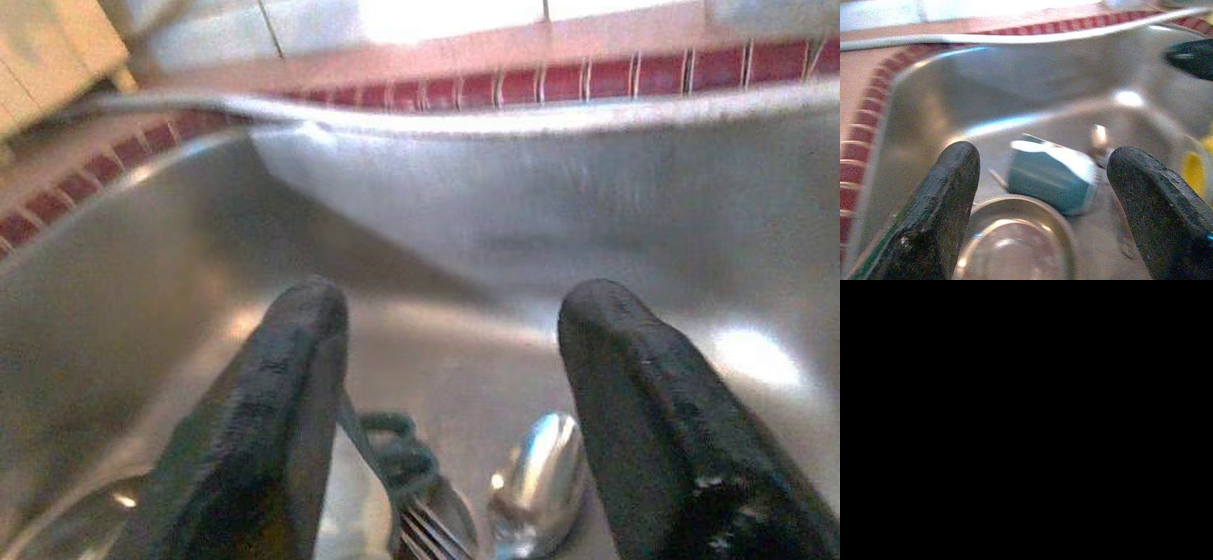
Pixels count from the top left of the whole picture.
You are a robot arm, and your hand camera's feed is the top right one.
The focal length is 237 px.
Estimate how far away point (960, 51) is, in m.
0.297
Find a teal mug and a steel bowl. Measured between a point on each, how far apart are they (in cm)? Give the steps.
Teal mug: at (1052, 178), depth ≈ 25.8 cm
Steel bowl: at (1009, 248), depth ≈ 24.9 cm
Offset in the image plane ≈ 8.6 cm
Depth offset = 25.8 − 24.9 = 0.9 cm
Straight-line distance = √(offset in the image plane² + depth offset²) = √(8.6² + 0.9²) = 8.6 cm
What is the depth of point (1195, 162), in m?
0.243
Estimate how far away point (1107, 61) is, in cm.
36.1
